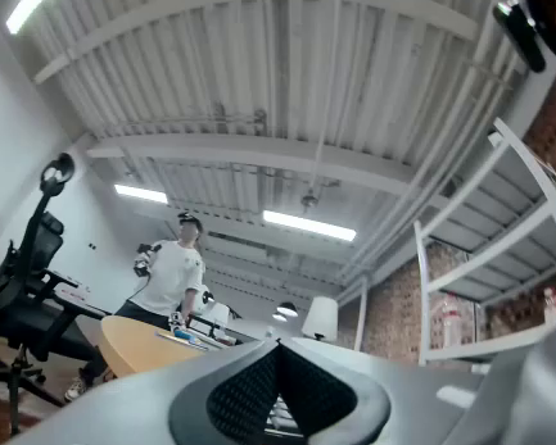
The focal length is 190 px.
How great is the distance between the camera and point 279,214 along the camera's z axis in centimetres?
255.0

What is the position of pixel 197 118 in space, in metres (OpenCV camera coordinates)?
(-0.991, -1.408, 2.286)

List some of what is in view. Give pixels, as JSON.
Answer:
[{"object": "keyboard", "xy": [281, 414]}]

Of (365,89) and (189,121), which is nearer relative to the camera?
(365,89)

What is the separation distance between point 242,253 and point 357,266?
2.549m

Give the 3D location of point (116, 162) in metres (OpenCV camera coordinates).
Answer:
(-3.166, -1.361, 3.026)

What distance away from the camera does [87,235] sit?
283.1 cm

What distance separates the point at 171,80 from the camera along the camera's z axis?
6.166 feet

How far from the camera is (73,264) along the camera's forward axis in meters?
2.494

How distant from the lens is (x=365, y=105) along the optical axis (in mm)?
1885

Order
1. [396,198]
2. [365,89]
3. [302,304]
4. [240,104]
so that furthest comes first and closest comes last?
[302,304] → [396,198] → [240,104] → [365,89]

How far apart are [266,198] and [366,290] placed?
2.400 metres

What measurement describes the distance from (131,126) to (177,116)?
973 millimetres

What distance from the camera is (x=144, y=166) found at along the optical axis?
3084 mm

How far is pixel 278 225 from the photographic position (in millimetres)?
3787

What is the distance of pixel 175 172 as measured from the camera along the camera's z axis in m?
3.154

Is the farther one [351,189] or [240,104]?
[351,189]

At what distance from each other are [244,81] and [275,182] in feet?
4.731
